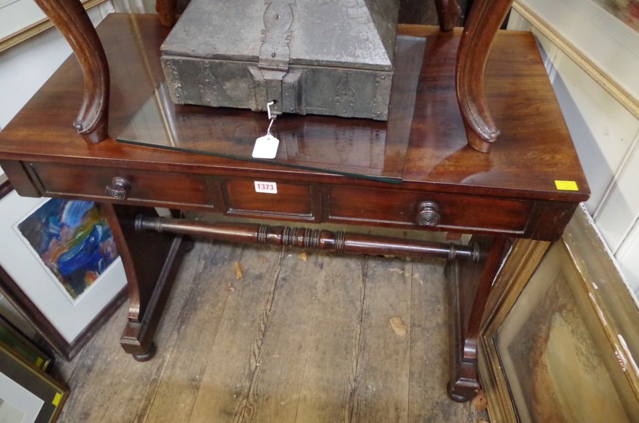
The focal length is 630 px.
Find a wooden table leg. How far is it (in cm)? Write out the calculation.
Pixel: (470, 315)
Edges: (456, 401), (481, 239)
Size in the image = sqrt((481 - 456)^2 + (401 - 239)^2) = 164 px
Physical size ≈ 38.7 cm
Depth = focal length * physical size / size in the image = 630 * 38.7 / 164 = 148.7 cm
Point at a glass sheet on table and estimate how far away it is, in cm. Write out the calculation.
Pixel: (292, 130)
Edges: (116, 138), (410, 125)
Size in the image = sqrt((410 - 116)^2 + (138 - 125)^2) = 294 px
Physical size ≈ 53.5 cm
Depth = focal length * physical size / size in the image = 630 * 53.5 / 294 = 114.6 cm
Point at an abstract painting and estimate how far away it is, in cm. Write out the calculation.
Pixel: (70, 242)
Edges: (39, 206), (98, 275)
Size in the image = sqrt((98 - 39)^2 + (275 - 206)^2) = 91 px
Physical size ≈ 22.1 cm
Depth = focal length * physical size / size in the image = 630 * 22.1 / 91 = 153.0 cm
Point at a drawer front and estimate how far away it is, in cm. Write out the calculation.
Pixel: (432, 210)
Edges: (326, 202), (537, 217)
Size in the image = sqrt((537 - 326)^2 + (217 - 202)^2) = 212 px
Physical size ≈ 37.8 cm
Depth = focal length * physical size / size in the image = 630 * 37.8 / 212 = 112.3 cm
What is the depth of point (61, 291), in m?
1.52
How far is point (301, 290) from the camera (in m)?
1.75
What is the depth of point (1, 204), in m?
1.33
